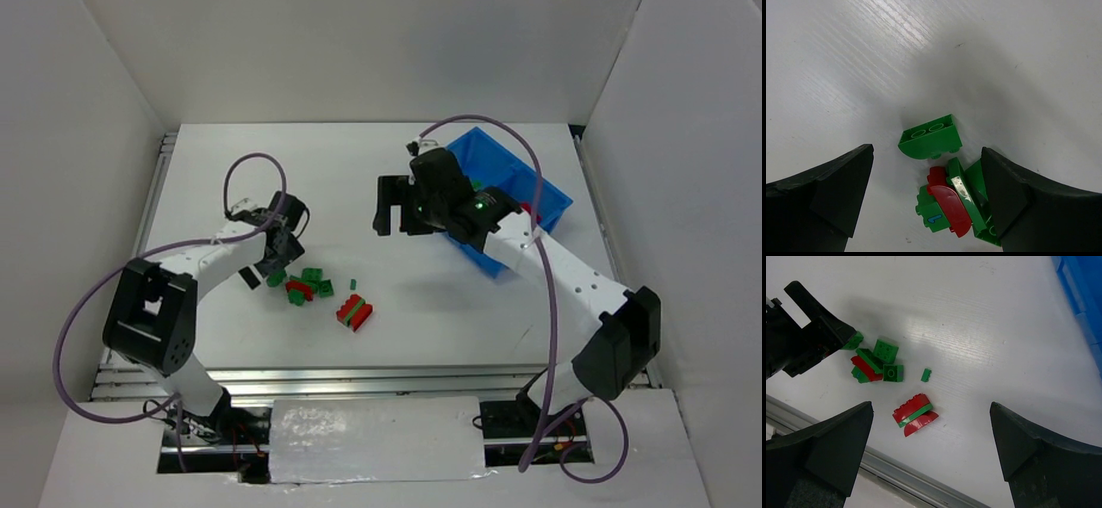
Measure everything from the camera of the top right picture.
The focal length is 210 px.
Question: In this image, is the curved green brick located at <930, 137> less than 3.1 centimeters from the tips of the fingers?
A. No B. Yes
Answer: B

